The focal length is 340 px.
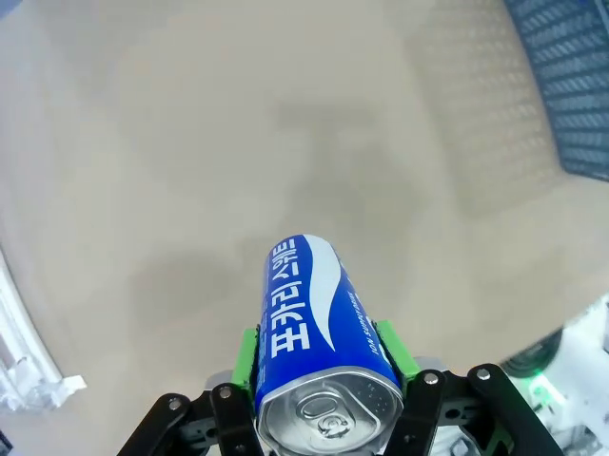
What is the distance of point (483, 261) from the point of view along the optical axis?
1.038 feet

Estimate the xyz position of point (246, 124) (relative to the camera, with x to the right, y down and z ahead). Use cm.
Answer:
(-5.4, -10.1, 27.3)

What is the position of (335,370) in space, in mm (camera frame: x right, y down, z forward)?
(7, 37, 96)

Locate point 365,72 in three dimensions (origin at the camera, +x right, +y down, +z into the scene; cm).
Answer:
(4.7, -14.9, 26.9)

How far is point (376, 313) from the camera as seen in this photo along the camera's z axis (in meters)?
0.320

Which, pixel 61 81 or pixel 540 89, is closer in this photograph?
pixel 61 81

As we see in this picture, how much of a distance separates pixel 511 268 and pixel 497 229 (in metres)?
0.049

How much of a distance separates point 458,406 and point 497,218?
264 mm

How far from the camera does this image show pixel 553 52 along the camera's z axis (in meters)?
0.223

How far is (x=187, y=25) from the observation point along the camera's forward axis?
0.248m

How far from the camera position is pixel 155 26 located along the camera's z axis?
9.61 inches

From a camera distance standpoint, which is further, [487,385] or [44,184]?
[44,184]

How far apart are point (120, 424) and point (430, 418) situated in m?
0.404

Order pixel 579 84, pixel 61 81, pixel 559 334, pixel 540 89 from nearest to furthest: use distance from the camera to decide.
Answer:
pixel 579 84 → pixel 61 81 → pixel 540 89 → pixel 559 334

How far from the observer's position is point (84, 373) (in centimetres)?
31.6

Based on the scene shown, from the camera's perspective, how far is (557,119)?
0.274 m

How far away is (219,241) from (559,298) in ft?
1.267

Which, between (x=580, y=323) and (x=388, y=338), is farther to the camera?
(x=580, y=323)

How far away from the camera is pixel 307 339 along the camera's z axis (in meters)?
0.109

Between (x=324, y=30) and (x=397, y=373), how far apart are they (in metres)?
0.275

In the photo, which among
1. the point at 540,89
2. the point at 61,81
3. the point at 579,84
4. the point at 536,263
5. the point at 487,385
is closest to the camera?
the point at 487,385

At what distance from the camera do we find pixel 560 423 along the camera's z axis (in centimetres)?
48.3

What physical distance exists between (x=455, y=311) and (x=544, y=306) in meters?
0.127
